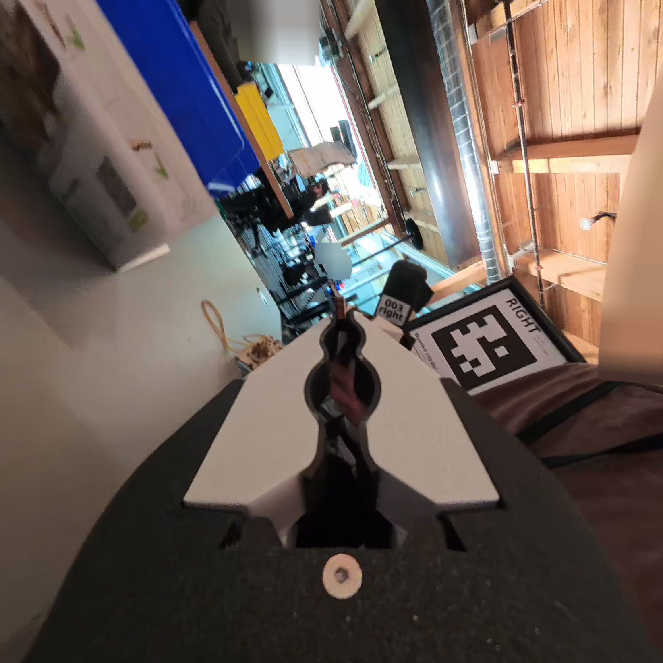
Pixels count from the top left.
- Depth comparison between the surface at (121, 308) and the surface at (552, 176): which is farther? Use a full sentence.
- Between the surface at (121, 308) and the surface at (552, 176), the greater distance from the camera belongs to the surface at (552, 176).
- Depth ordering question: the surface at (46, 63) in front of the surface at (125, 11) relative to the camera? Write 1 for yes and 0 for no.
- 1
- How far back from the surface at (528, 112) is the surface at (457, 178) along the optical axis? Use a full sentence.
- Taking the surface at (528, 112) as the reference, the surface at (457, 178) is farther away by 0.72 metres.
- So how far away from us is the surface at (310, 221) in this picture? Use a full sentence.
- In camera coordinates, the surface at (310, 221) has a depth of 3.77 metres.
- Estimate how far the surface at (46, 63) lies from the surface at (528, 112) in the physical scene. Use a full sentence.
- The actual distance between the surface at (528, 112) and the surface at (46, 63) is close to 4.55 metres.
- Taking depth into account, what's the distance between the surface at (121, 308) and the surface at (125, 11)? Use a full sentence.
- Going straight from the surface at (121, 308) to the surface at (125, 11) covers 0.26 metres.
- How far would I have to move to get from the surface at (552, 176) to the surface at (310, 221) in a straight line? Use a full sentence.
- As the crow flies, the surface at (552, 176) to the surface at (310, 221) is 2.68 metres.
